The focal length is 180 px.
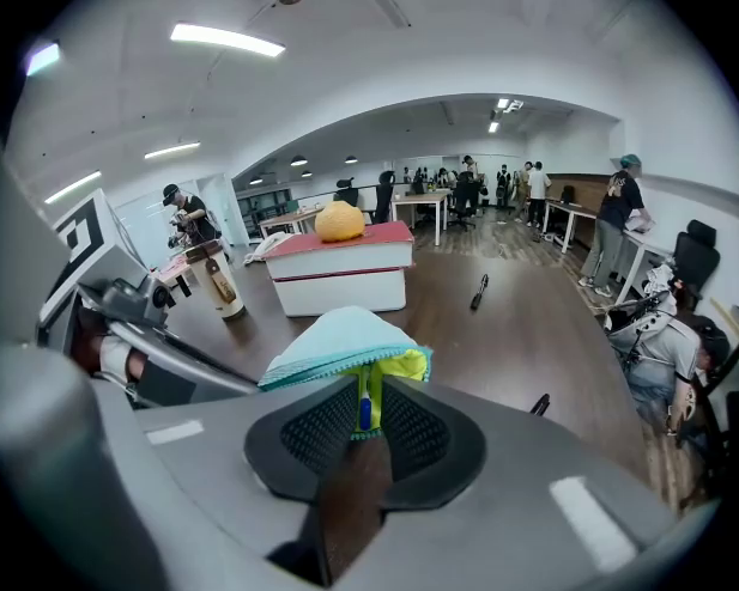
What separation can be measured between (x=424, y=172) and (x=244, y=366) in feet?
18.368

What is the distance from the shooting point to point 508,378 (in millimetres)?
191

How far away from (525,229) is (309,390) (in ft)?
16.474

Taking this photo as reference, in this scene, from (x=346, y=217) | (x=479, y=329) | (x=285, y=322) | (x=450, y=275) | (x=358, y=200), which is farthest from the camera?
(x=358, y=200)

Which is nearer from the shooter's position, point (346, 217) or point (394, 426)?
point (394, 426)

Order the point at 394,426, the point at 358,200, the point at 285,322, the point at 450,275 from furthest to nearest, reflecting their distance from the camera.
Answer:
the point at 358,200
the point at 450,275
the point at 285,322
the point at 394,426

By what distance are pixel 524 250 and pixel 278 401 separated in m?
3.362

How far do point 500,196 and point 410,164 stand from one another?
276.1 cm

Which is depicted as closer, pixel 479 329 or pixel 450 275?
pixel 479 329

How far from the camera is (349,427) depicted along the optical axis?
0.310ft

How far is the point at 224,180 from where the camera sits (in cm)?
364.2

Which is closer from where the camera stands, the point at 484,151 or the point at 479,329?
the point at 479,329

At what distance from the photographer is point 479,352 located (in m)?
0.236

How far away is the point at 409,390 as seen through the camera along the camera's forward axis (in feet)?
0.277

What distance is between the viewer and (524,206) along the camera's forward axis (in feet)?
10.764

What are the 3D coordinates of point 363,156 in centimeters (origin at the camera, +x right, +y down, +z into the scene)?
(-16.5, -373.9, 408.3)

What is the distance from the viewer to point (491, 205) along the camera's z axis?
175.63 inches

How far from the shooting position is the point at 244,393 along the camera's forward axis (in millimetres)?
86

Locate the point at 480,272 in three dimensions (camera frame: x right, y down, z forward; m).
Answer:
(0.295, -0.060, 0.430)

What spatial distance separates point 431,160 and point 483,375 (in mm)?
5651

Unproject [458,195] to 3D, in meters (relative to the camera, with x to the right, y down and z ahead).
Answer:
(1.687, -1.893, 2.942)

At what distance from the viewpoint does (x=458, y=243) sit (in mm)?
2734

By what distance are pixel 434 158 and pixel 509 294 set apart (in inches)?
215.98
